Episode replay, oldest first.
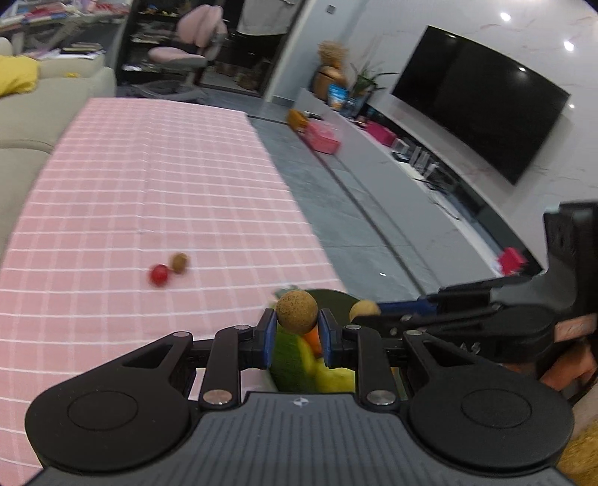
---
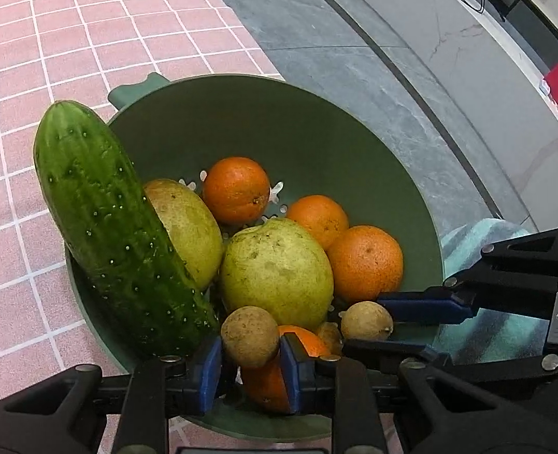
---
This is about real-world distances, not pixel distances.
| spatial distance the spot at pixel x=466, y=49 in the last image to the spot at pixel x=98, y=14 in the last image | 1.26 metres |
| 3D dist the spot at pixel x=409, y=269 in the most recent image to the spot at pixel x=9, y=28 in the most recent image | 0.40 metres |
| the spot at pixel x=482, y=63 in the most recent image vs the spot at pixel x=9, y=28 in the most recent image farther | the spot at pixel x=482, y=63 in the most recent image |
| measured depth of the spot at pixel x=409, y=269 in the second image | 0.22 metres |
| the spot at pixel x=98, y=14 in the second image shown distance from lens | 0.31 metres |
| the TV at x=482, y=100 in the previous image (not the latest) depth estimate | 1.22 metres |
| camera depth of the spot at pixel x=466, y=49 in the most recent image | 1.15 metres |
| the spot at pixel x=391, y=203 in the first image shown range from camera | 1.72 metres |
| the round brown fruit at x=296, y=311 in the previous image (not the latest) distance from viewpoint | 0.14 metres |
